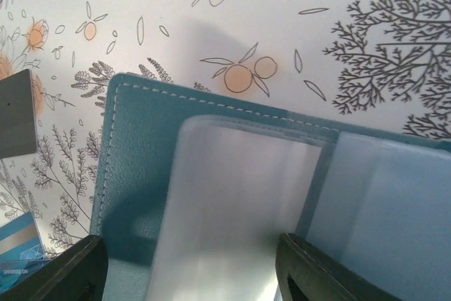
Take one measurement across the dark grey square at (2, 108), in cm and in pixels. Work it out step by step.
Real size ~ 5.4 cm
Endpoints: (0, 80), (7, 157)
Size in pixels = sqrt((7 - 0)**2 + (157 - 80)**2) = 77 px
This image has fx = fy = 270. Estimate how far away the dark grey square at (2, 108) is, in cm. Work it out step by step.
Depth = focal length * real size / size in pixels = 270 * 5.4 / 77 = 18.9 cm
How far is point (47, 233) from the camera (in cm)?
16.6
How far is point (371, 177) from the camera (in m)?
0.079
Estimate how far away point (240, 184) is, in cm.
8.8
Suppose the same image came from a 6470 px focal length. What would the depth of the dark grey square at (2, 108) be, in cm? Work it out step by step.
Depth = focal length * real size / size in pixels = 6470 * 5.4 / 77 = 453.7 cm
